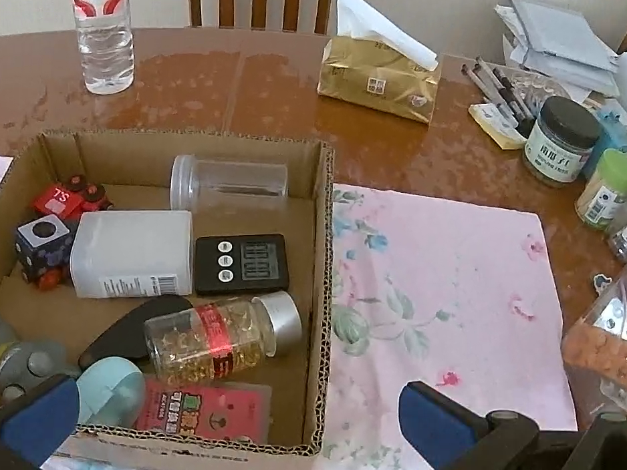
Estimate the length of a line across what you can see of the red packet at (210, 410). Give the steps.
Physical size: about 8.0 cm
Edges: (143, 404), (269, 416)
Apparent size = sqrt((269 - 143)^2 + (416 - 404)^2) = 127 px
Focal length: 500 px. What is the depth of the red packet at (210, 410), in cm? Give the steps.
Depth = focal length * physical size / apparent size = 500 * 8.0 / 127 = 31.5 cm
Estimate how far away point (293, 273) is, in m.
0.378
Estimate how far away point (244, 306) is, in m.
0.301
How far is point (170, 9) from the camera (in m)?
1.241
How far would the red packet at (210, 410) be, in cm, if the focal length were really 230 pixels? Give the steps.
Depth = focal length * physical size / apparent size = 230 * 8.0 / 127 = 14.5 cm
